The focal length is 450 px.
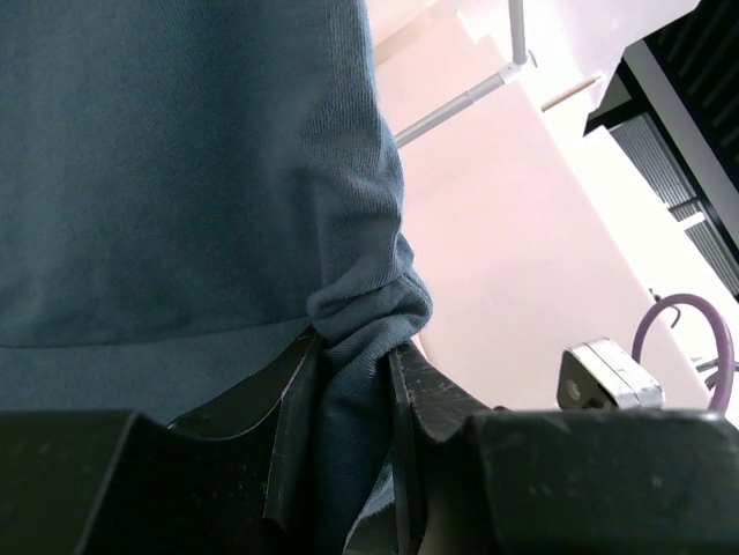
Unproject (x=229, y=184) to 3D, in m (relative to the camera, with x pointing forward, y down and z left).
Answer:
(0.149, -0.033, 0.047)

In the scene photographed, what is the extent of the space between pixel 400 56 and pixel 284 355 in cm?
93.1

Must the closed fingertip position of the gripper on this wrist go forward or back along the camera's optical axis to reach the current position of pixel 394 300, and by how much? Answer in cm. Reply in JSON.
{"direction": "back", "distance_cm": 2.5}

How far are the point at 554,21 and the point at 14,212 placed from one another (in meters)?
1.233

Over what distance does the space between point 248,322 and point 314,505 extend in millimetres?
70

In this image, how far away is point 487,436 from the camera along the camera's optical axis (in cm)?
3.6

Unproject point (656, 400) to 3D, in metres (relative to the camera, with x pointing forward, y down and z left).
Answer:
(0.190, 0.050, -0.121)

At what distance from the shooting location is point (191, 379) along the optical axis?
15.8 centimetres

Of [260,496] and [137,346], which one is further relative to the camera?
[137,346]

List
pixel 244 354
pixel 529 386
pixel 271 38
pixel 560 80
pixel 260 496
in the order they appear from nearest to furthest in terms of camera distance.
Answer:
pixel 260 496 < pixel 271 38 < pixel 244 354 < pixel 529 386 < pixel 560 80

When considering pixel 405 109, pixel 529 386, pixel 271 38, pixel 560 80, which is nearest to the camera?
pixel 271 38

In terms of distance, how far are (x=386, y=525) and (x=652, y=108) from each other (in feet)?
12.583

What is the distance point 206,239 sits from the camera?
0.502 ft

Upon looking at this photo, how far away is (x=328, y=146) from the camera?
0.126 meters

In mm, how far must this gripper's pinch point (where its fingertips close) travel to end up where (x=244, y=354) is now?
40

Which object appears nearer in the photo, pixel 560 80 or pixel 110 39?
pixel 110 39

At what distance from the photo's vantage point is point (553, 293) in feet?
2.575

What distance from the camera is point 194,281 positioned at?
156 millimetres

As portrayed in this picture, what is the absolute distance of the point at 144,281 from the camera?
0.156 m

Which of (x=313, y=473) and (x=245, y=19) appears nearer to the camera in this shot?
(x=313, y=473)

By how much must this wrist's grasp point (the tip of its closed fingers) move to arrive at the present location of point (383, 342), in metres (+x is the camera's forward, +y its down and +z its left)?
(-0.032, -0.001, -0.009)

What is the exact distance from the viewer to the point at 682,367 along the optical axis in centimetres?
70.7

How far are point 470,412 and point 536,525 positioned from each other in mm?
49

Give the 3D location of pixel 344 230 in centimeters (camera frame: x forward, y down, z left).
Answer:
(12.7, -1.5, 0.8)

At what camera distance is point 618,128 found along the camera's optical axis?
10.710ft

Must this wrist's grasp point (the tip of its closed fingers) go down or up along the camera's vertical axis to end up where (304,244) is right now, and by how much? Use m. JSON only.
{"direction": "up", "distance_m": 0.029}

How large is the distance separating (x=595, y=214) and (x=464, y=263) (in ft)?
0.774
